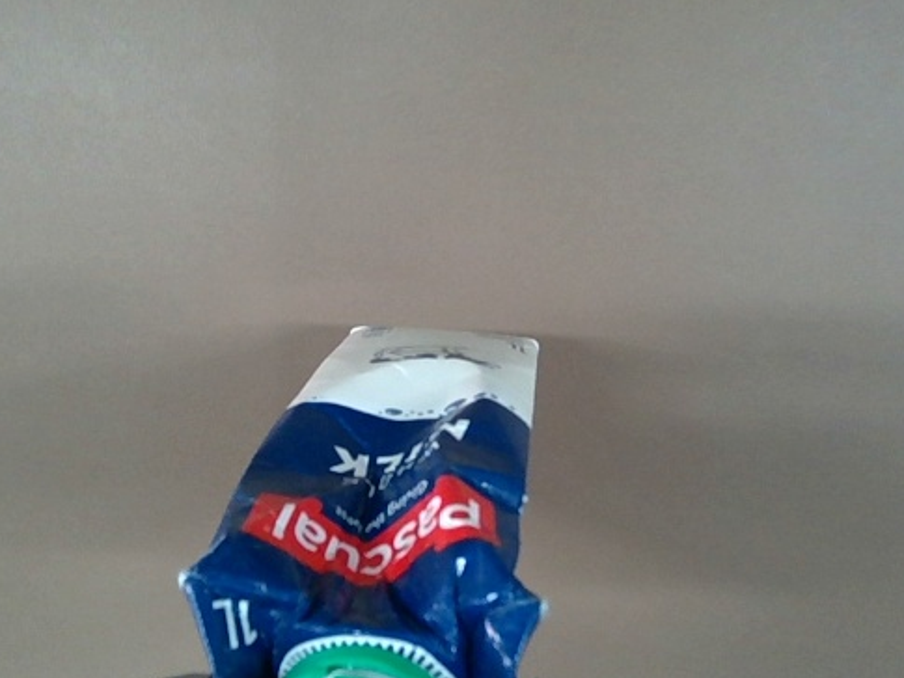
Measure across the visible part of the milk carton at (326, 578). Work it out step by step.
True size ≈ 5.0 cm
Endpoints: (181, 578), (517, 578)
Apparent size = 517 - 181 = 336 px
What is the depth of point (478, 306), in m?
0.347
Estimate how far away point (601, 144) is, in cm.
32.3
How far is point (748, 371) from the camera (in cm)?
34.6
